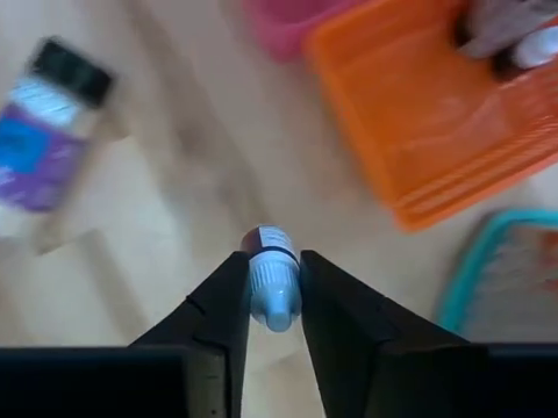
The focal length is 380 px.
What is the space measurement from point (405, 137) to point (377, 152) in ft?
0.069

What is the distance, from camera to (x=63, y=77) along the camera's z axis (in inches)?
7.49

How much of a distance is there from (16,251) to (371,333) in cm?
25.0

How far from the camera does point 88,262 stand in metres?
0.233

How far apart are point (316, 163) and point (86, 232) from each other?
155 mm

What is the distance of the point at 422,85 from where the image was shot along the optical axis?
0.818ft

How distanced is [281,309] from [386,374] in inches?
1.57

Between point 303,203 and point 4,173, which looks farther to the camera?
point 303,203

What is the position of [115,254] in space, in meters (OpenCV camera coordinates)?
(-0.106, 0.030, 0.235)

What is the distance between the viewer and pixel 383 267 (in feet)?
0.814

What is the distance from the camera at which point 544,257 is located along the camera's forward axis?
0.210 meters

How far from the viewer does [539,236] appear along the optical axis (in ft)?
0.732

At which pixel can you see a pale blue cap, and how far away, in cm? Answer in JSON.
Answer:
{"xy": [272, 279], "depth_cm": 9.9}

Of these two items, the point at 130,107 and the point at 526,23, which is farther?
the point at 130,107

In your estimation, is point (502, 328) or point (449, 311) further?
point (449, 311)

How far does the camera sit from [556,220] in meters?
0.250

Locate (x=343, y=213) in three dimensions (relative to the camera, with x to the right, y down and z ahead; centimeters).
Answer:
(4.0, 0.3, 24.7)

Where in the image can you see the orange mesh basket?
[458,116]

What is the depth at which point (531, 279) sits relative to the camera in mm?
209
